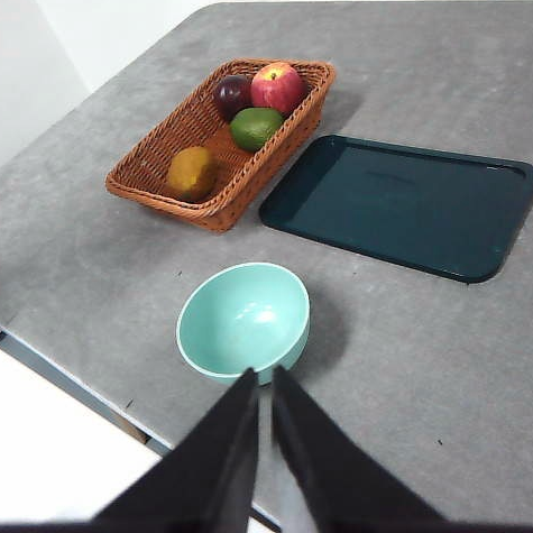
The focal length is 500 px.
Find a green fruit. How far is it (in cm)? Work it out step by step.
Location: (255, 126)
Endpoints: (236, 144), (271, 107)
Size in the image = √((271 - 236)² + (144 - 107)²) = 51 px
Physical size ≈ 6.3 cm
Depth = focal length × physical size / size in the image = 500 × 6.3 / 51 = 61.8 cm
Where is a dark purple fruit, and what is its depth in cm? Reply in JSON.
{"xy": [232, 94], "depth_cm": 67.6}
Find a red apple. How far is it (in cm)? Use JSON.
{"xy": [277, 88], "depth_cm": 63.3}
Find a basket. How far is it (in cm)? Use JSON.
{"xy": [146, 165], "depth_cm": 66.2}
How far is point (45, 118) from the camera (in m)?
1.568
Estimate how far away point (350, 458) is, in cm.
8.1
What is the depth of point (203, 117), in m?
0.711
